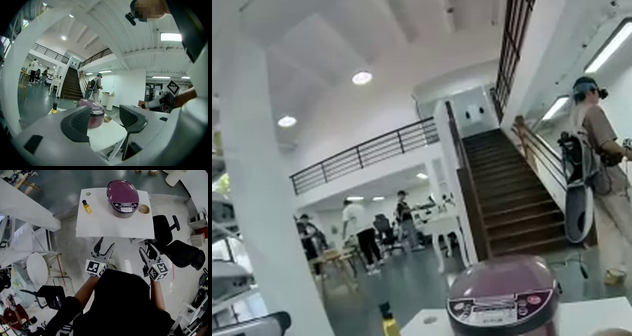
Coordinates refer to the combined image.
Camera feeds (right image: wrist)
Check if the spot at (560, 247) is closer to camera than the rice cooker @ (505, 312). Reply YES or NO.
NO

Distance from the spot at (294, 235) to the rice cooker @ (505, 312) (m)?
Around 1.270 metres

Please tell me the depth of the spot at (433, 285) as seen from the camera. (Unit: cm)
Around 255.6 centimetres

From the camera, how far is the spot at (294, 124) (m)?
Around 8.140 metres

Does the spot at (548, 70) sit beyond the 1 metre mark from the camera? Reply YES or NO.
YES

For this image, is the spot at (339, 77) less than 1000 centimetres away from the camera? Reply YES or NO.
YES

